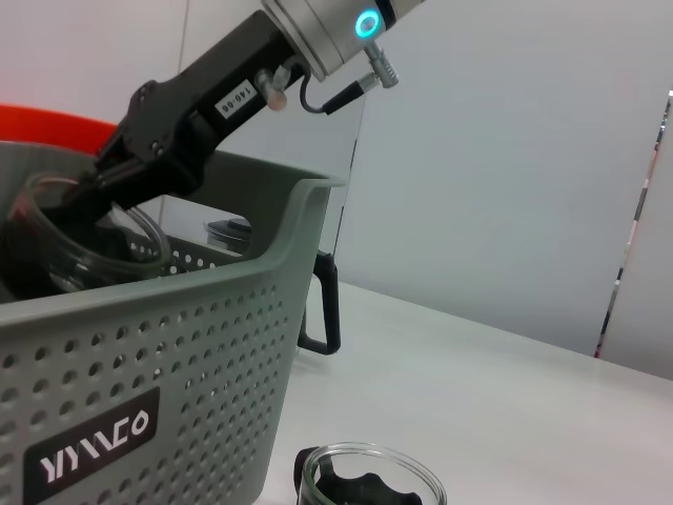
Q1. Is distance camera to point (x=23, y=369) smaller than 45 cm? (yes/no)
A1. yes

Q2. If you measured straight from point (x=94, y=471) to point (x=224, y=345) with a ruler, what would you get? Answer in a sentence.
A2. The direct distance between point (x=94, y=471) and point (x=224, y=345) works out to 7.5 cm.

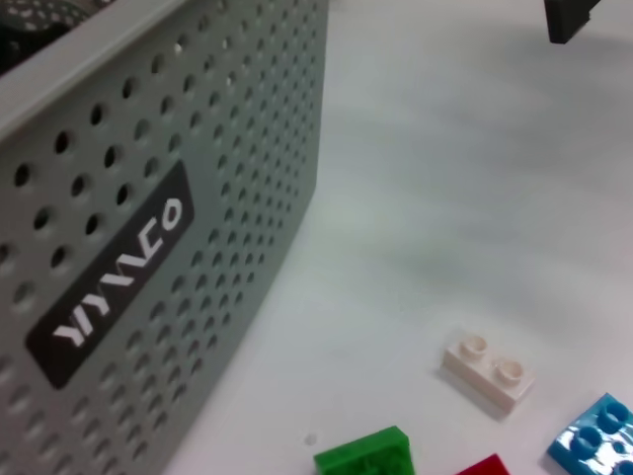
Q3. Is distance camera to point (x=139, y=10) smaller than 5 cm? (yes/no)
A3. no

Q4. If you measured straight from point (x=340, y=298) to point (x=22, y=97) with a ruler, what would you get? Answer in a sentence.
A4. The direct distance between point (x=340, y=298) and point (x=22, y=97) works out to 19.2 cm.

